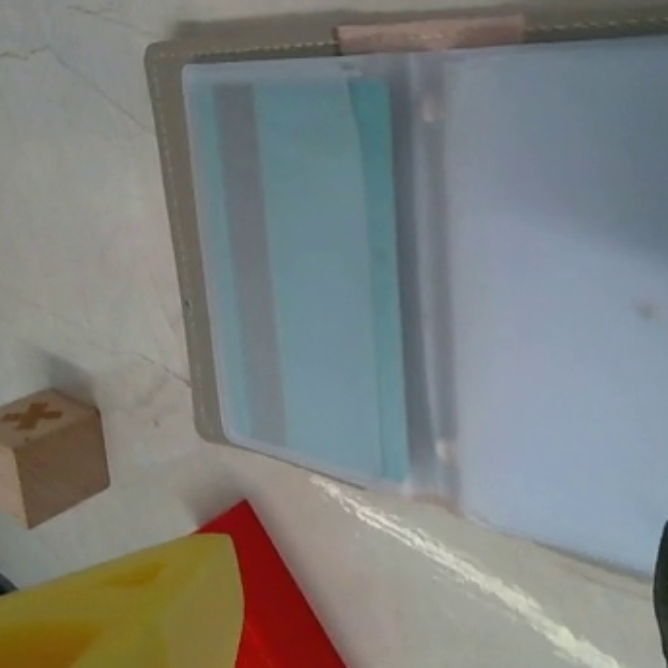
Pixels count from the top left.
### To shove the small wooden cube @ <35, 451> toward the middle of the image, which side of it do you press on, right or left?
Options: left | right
left

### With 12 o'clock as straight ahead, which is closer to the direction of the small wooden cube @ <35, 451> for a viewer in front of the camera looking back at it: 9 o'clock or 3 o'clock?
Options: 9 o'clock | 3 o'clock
3 o'clock

